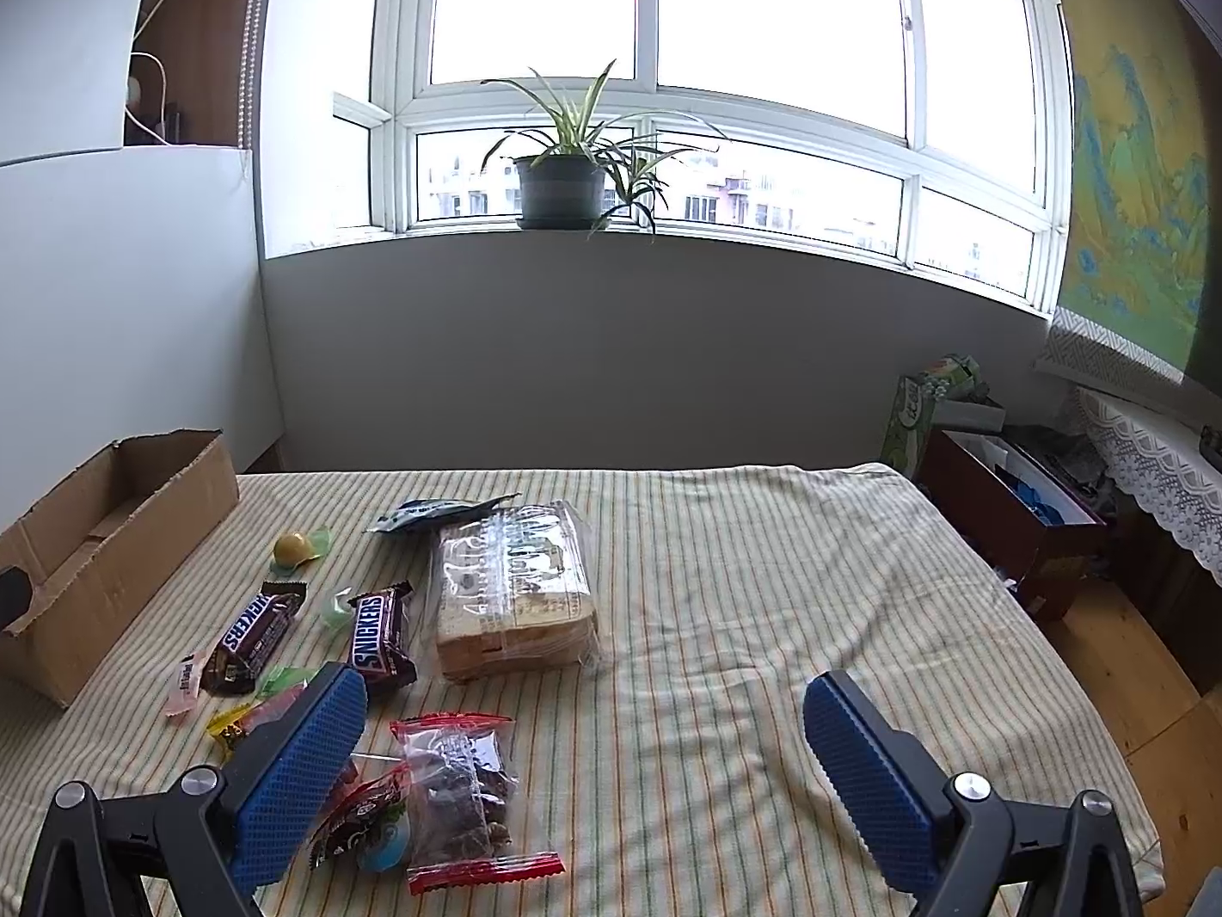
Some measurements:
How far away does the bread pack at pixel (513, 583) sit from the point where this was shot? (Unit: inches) It's 10 inches away.
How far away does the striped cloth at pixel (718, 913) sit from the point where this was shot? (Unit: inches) It's 6 inches away.
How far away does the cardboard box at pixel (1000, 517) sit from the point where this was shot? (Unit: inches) It's 22 inches away.
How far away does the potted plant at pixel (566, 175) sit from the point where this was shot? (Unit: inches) It's 26 inches away.
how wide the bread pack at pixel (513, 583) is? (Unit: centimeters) I'd say 7 centimeters.
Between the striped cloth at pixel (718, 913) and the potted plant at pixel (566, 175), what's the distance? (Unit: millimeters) Best guess: 820 millimeters.
